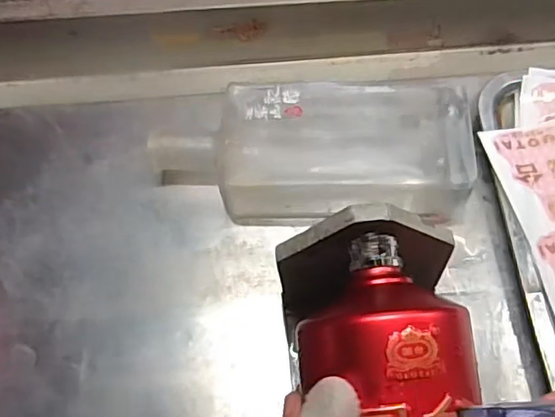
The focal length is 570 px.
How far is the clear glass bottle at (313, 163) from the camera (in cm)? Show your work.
Endpoints: (150, 155), (474, 147)
Physical size: about 23.4 cm
Size in the image = sqrt((474 - 150)^2 + (155 - 147)^2) = 324 px
Depth = focal length * physical size / size in the image = 570 * 23.4 / 324 = 41.2 cm
